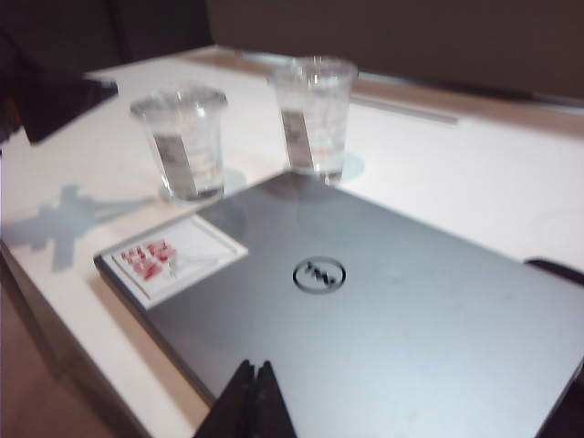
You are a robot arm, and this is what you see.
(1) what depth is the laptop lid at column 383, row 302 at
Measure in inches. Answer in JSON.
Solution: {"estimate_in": 11.0}
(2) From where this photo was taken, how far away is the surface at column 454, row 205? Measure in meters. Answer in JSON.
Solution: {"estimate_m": 0.427}
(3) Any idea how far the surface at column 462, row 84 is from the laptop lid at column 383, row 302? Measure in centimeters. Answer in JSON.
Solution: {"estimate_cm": 57.9}
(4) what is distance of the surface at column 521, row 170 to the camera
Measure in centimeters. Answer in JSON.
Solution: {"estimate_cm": 48.3}
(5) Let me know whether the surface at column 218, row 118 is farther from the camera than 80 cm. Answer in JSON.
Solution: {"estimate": false}
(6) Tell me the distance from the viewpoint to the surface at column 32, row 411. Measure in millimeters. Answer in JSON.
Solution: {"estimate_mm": 1024}
